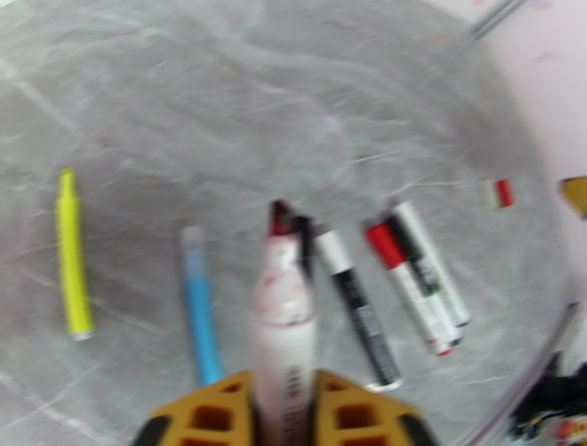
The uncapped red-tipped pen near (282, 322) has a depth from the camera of 6.2 centimeters.
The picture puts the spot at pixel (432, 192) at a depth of 29.9 centimeters.
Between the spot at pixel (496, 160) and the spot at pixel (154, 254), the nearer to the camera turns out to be the spot at pixel (154, 254).
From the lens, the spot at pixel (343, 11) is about 33.5 centimeters away.
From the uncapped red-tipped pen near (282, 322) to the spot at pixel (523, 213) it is 49.2 centimeters.
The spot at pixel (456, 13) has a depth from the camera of 49.1 centimeters.
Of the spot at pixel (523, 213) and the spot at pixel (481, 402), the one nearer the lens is the spot at pixel (481, 402).
